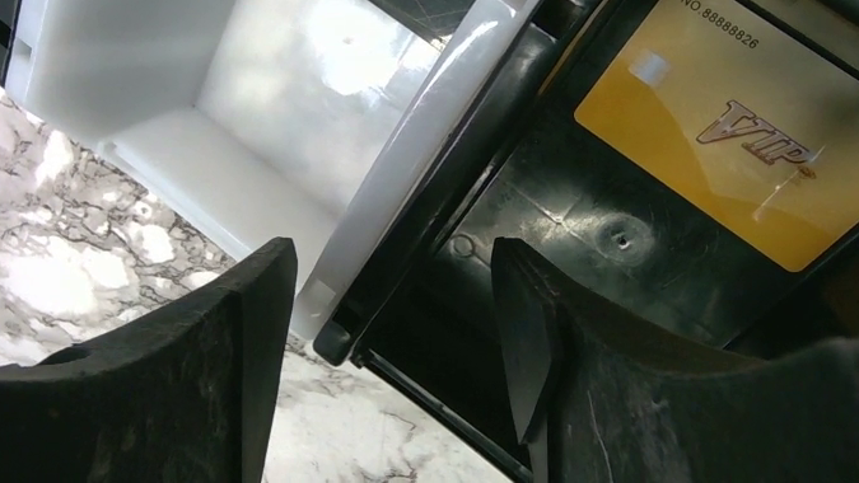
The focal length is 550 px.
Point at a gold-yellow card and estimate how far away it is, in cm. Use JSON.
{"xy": [774, 140], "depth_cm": 16.2}
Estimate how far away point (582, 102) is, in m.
0.178
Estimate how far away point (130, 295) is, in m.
0.295
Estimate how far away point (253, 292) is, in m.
0.108
